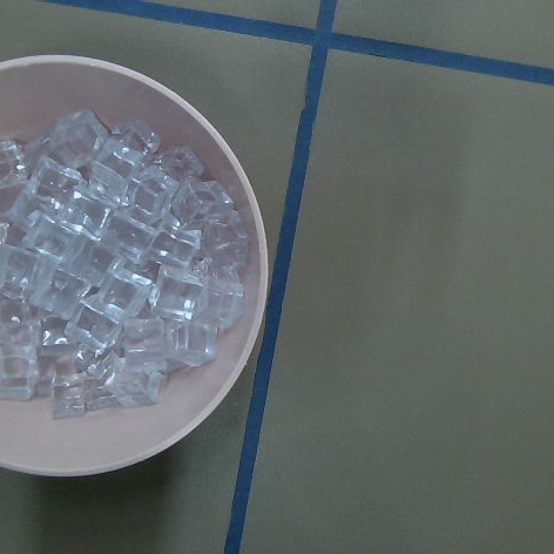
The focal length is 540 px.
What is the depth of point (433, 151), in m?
0.346
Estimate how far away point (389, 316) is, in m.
0.353
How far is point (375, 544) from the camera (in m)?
0.362
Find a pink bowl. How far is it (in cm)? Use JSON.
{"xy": [13, 99], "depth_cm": 27.7}
